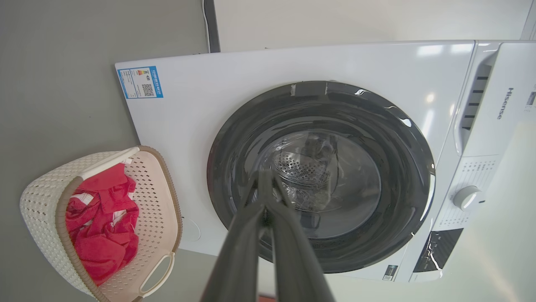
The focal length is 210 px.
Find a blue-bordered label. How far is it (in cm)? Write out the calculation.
Position in the image: (138, 79)
Edge pixels: (138, 67), (141, 97)
Apparent size = sqrt((141 - 138)^2 + (97 - 67)^2) = 30 px
Real size: about 6.4 cm
Depth = focal length * real size / apparent size = 210 * 6.4 / 30 = 44.8 cm
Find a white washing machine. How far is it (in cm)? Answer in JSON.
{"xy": [378, 122], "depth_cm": 36.4}
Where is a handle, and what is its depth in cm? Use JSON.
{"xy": [155, 287], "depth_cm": 43.7}
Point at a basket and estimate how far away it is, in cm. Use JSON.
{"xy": [47, 193], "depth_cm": 28.5}
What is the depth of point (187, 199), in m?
0.587
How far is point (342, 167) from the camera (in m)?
0.459
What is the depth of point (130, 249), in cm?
48.0
